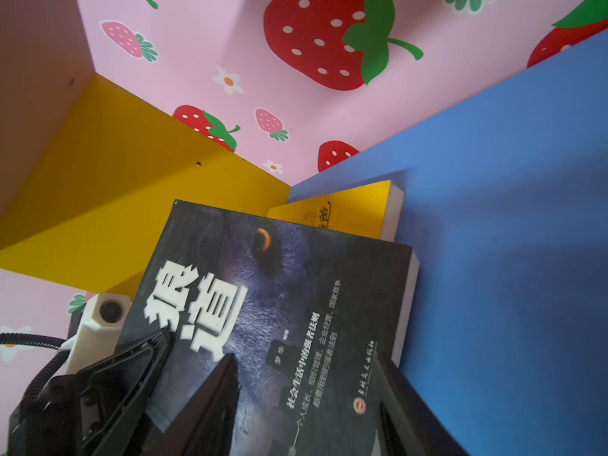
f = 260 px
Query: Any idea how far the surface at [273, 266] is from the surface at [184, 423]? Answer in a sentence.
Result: Measured point to point, the surface at [273, 266] and the surface at [184, 423] are 10.8 cm apart.
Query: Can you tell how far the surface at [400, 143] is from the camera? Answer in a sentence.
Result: In this image, the depth of the surface at [400, 143] is roughly 21.0 cm.
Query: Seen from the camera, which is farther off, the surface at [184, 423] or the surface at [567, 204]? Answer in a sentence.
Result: Between the surface at [567, 204] and the surface at [184, 423], the one that lies farther from the camera is the surface at [567, 204].
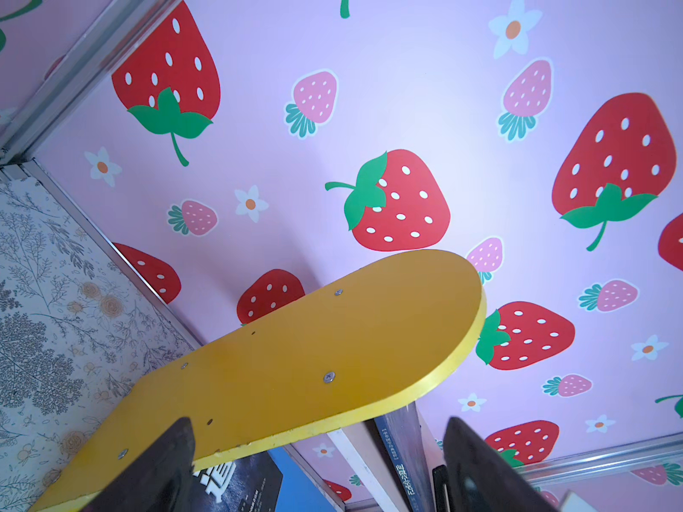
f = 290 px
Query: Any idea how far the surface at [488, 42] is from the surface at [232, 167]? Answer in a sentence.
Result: Measured point to point, the surface at [488, 42] and the surface at [232, 167] are 41.9 cm apart.
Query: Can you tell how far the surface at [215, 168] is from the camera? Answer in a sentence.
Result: In this image, the depth of the surface at [215, 168] is roughly 49.0 cm.
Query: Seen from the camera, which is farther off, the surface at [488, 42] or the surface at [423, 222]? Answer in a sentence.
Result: Between the surface at [423, 222] and the surface at [488, 42], the one that lies farther from the camera is the surface at [423, 222].
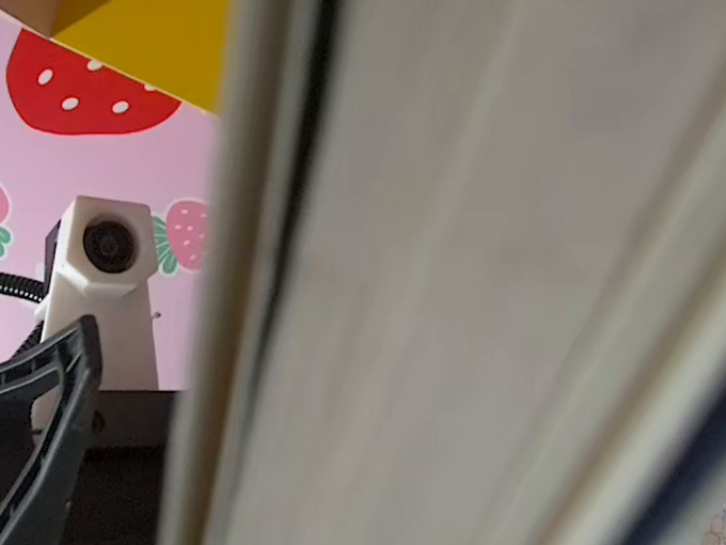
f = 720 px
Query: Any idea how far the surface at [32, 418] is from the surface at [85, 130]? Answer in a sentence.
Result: Measured point to point, the surface at [32, 418] and the surface at [85, 130] are 52.0 cm apart.
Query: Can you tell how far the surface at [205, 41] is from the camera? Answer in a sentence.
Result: In this image, the depth of the surface at [205, 41] is roughly 26.5 cm.
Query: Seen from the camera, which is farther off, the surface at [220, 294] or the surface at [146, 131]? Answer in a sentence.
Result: Between the surface at [146, 131] and the surface at [220, 294], the one that lies farther from the camera is the surface at [146, 131].
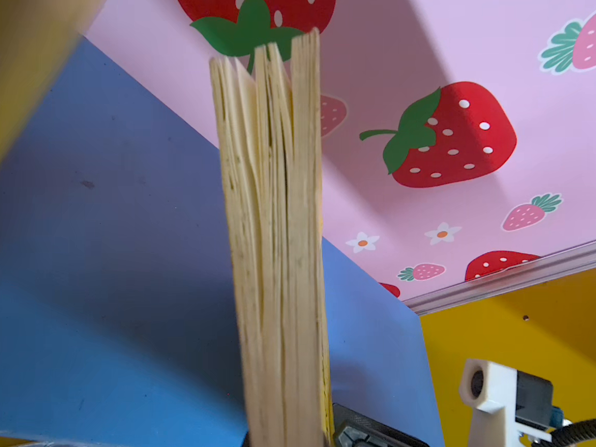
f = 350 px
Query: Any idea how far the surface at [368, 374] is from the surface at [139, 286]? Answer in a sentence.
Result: Measured point to point, the surface at [368, 374] and the surface at [139, 286] are 23.9 cm apart.
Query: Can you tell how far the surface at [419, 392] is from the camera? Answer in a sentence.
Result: In this image, the depth of the surface at [419, 392] is roughly 40.7 cm.
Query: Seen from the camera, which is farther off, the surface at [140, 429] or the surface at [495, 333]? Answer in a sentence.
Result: Between the surface at [495, 333] and the surface at [140, 429], the one that lies farther from the camera is the surface at [495, 333].
